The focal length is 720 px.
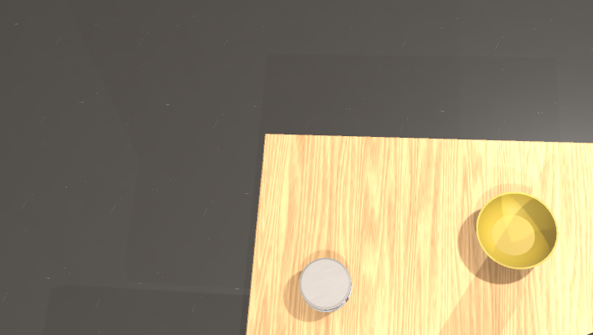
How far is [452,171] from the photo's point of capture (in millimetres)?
1234

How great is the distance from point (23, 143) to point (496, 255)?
1.520 metres

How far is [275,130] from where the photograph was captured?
2068 millimetres

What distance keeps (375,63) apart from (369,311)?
3.567 feet

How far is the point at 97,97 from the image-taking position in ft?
7.112

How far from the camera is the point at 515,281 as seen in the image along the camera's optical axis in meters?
1.160

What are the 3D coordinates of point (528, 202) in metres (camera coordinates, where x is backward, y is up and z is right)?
(-1.178, -0.058, 0.381)

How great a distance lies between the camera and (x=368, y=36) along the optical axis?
2.137 metres

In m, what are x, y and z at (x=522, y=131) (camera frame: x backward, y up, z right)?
(-1.984, 0.100, 0.626)

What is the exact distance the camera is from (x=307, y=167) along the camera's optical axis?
1.266 meters

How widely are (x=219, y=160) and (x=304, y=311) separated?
94.2 centimetres

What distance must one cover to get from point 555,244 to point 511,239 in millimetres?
73

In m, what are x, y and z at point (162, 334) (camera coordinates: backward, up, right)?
(-1.903, -0.444, -0.355)

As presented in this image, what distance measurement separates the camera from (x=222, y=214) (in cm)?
199.8

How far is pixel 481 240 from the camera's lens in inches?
45.79

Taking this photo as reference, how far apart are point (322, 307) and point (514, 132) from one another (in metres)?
1.061

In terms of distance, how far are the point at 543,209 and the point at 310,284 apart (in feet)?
1.307

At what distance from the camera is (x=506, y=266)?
1133 millimetres
